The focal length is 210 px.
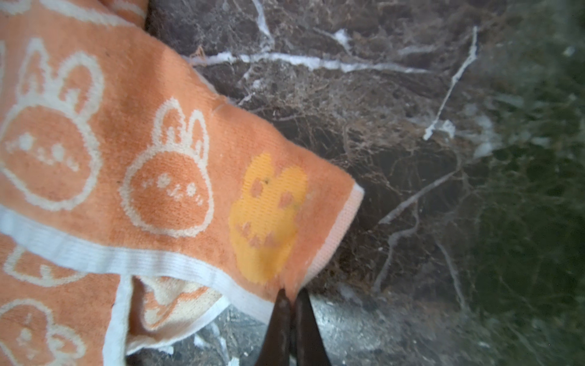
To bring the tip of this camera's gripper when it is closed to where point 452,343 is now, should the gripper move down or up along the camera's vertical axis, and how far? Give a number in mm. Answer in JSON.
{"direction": "down", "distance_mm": 27}

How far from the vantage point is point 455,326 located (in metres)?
0.11

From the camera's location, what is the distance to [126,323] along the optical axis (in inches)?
4.63

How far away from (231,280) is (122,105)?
9.2 cm

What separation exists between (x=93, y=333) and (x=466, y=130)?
0.755ft

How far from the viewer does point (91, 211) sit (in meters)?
0.09

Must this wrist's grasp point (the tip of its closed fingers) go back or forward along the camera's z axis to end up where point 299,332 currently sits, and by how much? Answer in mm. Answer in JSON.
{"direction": "back", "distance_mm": 28}

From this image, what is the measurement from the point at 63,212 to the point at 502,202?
0.21 metres

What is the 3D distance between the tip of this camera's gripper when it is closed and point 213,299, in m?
0.05

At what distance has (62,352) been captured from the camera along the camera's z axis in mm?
121

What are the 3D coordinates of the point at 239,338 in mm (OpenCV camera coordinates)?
(-32, 89, 126)

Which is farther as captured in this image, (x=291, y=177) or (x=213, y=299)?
(x=213, y=299)

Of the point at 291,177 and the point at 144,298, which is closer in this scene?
the point at 291,177

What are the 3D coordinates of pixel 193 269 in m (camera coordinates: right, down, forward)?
(-0.050, 0.041, 0.106)

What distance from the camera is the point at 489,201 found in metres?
0.10

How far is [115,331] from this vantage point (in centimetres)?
11.8

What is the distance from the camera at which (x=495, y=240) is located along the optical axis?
0.10 m

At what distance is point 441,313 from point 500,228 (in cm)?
5.0

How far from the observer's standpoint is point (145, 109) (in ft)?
0.32

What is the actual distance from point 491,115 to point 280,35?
116 mm

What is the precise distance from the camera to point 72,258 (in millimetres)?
93

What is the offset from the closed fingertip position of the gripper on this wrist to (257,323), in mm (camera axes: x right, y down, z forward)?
(-19, 28, 29)

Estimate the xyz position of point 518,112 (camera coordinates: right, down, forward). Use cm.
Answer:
(10.9, -3.2, 9.8)

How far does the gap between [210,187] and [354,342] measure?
0.366 ft
